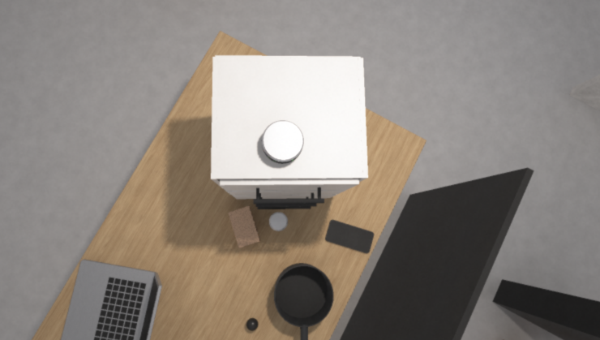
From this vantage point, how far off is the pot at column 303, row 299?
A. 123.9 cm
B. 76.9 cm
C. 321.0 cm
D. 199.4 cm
A
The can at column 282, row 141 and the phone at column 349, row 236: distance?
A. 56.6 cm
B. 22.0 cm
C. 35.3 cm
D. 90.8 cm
A
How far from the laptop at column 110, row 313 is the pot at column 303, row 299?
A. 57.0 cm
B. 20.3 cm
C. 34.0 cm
A
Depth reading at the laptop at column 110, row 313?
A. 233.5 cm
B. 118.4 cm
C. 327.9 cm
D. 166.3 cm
B
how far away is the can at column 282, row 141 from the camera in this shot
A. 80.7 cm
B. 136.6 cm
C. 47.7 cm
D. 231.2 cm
A
